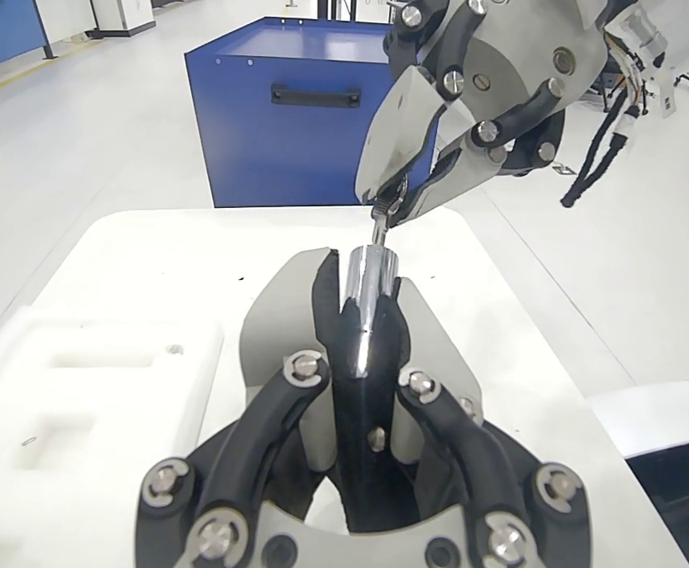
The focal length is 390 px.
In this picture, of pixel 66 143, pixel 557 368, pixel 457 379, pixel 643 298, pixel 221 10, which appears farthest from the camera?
pixel 221 10

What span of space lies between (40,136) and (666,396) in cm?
340.3

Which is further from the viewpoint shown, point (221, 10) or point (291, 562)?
point (221, 10)

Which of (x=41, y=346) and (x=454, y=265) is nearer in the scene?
(x=41, y=346)

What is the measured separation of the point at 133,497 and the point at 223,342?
0.184m

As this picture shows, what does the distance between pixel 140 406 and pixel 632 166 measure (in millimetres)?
3216

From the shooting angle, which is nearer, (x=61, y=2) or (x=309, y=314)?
(x=309, y=314)

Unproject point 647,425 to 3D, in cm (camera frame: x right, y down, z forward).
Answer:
(53.9, 25.1, 63.3)

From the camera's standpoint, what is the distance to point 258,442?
76mm

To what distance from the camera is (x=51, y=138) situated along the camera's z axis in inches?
98.17

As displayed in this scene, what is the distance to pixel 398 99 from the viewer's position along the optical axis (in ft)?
0.447

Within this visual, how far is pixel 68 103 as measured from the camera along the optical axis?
303.7cm

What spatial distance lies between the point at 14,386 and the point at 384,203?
0.374m

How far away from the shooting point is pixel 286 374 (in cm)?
8.6

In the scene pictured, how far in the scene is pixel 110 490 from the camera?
0.264 metres

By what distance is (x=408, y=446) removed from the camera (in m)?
0.086

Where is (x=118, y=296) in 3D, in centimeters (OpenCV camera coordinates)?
(-27.3, 1.5, 47.1)

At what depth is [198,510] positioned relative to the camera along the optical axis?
0.210ft

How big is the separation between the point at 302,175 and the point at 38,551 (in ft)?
1.917

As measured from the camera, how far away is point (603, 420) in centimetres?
65.8

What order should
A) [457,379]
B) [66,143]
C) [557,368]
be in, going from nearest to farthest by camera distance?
[457,379], [557,368], [66,143]

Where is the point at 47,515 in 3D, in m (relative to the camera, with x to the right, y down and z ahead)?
(-0.200, 0.156, 0.252)

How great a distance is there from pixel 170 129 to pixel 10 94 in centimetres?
190.9
